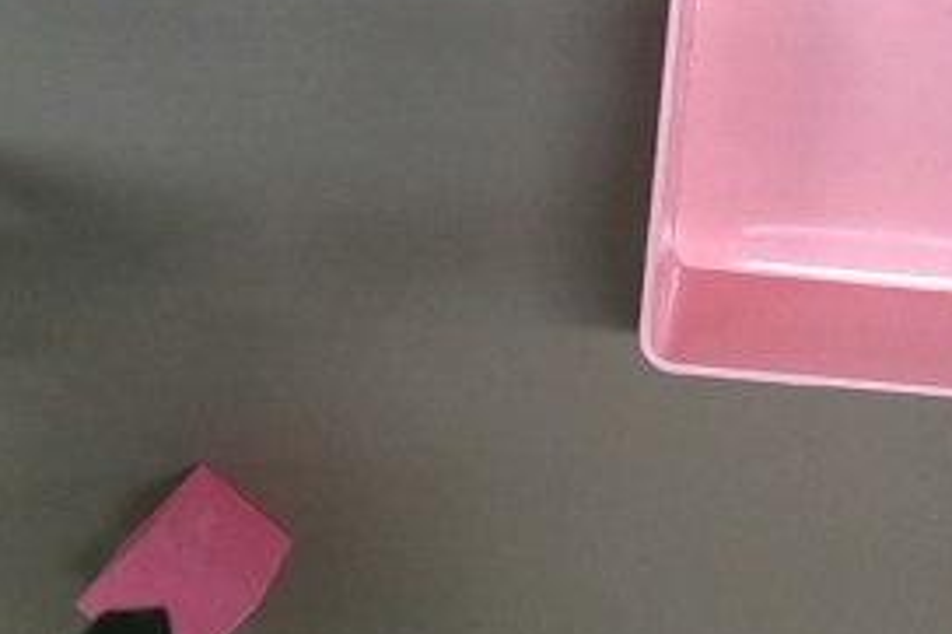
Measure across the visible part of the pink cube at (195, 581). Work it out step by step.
Physical size ≈ 6.1 cm
Endpoints: (138, 533), (242, 622)
Size in pixels = √((242 − 138)² + (622 − 533)²) = 137 px
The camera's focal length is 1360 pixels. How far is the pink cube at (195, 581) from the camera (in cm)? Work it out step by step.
Distance from the camera = focal length × physical size / size in pixels = 1360 × 6.1 / 137 = 60.6 cm
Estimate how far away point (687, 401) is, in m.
0.643
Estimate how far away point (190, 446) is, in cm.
65.6
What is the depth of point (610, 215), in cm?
62.4
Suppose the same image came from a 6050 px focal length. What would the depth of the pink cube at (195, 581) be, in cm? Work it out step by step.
Distance from the camera = focal length × physical size / size in pixels = 6050 × 6.1 / 137 = 269.4 cm
